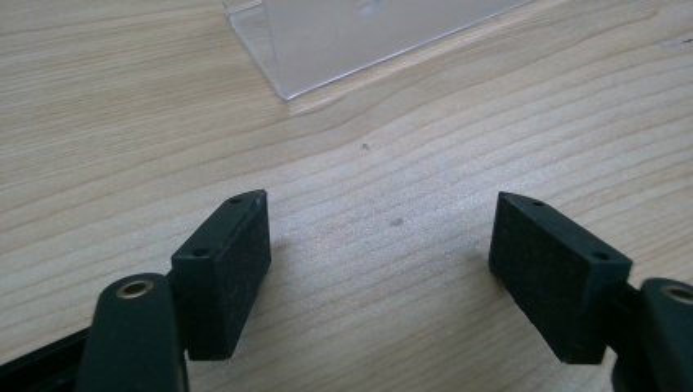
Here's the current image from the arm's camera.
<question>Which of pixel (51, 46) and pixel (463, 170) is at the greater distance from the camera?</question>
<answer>pixel (51, 46)</answer>
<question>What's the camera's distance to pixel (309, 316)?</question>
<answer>about 4.0 in</answer>
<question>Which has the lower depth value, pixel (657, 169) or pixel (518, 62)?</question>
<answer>pixel (657, 169)</answer>
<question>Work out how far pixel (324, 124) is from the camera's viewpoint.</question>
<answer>about 5.3 in</answer>
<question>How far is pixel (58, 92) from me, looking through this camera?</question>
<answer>about 5.5 in</answer>
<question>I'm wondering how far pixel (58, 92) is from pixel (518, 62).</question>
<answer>about 7.5 in</answer>
